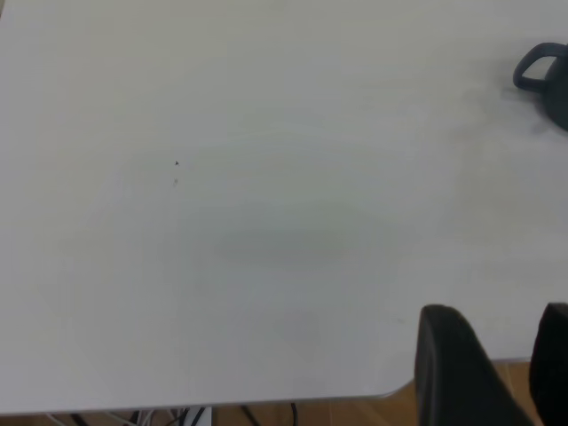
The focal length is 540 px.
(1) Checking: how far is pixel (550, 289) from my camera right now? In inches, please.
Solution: Roughly 19.2 inches from the viewpoint.
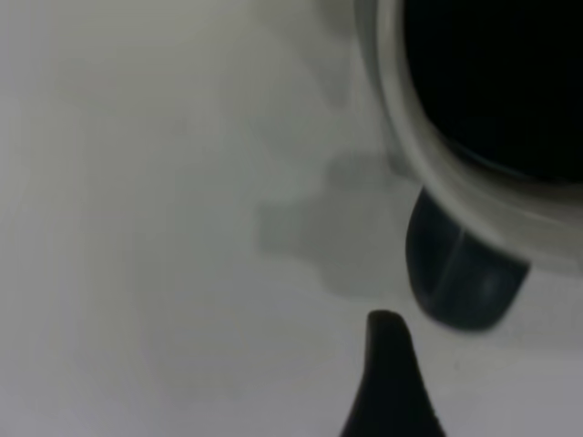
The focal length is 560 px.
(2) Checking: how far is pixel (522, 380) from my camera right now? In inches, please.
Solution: Roughly 8.9 inches from the viewpoint.
